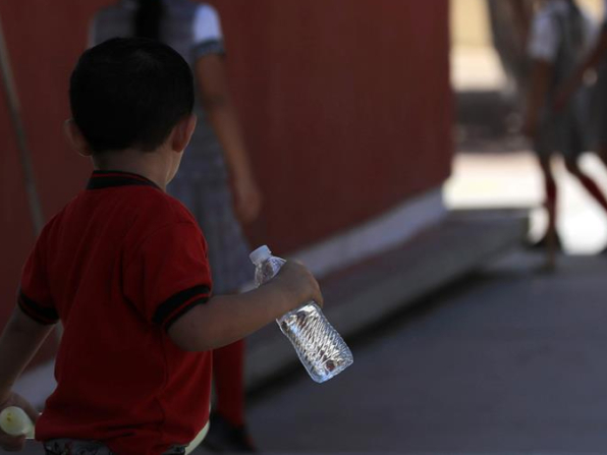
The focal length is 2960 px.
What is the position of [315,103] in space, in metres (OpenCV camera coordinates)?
(0.06, -0.60, 14.28)

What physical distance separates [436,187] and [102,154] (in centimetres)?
1274

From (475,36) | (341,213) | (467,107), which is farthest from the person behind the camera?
(475,36)

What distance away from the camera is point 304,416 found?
36.0 ft

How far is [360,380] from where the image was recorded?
1214 centimetres

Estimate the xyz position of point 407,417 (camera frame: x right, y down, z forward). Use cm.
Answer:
(38, 70, 1093)

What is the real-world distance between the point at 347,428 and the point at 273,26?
3150 millimetres

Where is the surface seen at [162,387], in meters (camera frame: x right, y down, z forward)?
(-0.23, 0.26, 4.82)

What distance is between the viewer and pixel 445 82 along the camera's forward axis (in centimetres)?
1782

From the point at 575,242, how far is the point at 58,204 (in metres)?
10.5

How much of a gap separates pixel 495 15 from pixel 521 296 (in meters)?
13.9

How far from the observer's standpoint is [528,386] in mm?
11748

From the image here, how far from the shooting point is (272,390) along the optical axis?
11.7 meters

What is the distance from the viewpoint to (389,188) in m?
16.2

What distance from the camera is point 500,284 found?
16.1 metres

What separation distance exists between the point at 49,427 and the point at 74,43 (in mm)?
5393

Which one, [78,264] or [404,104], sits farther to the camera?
[404,104]

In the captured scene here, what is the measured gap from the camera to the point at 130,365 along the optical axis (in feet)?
15.7

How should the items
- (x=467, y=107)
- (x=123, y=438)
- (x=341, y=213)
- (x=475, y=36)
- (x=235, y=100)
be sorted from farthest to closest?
(x=475, y=36), (x=467, y=107), (x=341, y=213), (x=235, y=100), (x=123, y=438)

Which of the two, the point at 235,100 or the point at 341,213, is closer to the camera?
the point at 235,100

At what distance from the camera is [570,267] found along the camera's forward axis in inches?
657

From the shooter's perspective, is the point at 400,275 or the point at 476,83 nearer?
the point at 400,275

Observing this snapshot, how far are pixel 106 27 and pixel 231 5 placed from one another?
3874mm
